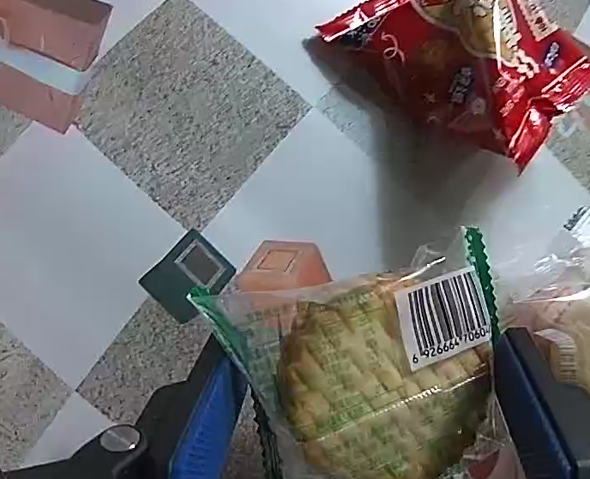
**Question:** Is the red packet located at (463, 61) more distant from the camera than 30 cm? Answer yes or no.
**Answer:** No

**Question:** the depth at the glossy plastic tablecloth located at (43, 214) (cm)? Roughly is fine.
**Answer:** Roughly 15 cm.

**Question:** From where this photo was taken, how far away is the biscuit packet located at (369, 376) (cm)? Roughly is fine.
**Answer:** The camera is 11 cm from the biscuit packet located at (369, 376).

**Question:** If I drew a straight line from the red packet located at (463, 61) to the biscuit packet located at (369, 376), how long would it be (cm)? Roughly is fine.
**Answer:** My estimate is 11 cm.

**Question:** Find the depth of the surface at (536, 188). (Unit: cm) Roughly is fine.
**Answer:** It's roughly 20 cm from the lens.

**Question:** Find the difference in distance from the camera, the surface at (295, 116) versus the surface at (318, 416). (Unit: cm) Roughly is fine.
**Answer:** 7 cm.

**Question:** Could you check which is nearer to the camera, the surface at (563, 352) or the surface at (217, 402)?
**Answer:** That would be the surface at (217, 402).

